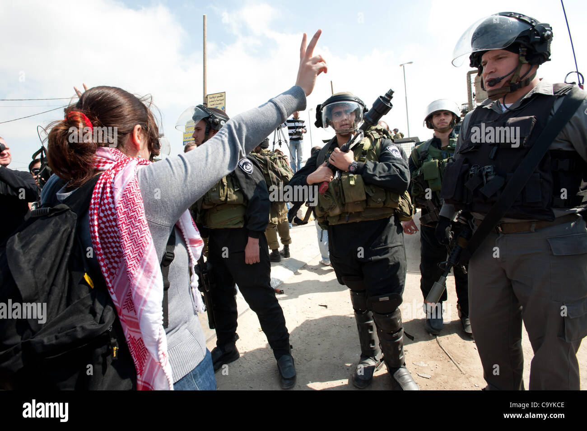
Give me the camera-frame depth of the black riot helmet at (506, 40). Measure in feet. 4.9 feet
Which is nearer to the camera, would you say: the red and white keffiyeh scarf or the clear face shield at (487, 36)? The red and white keffiyeh scarf
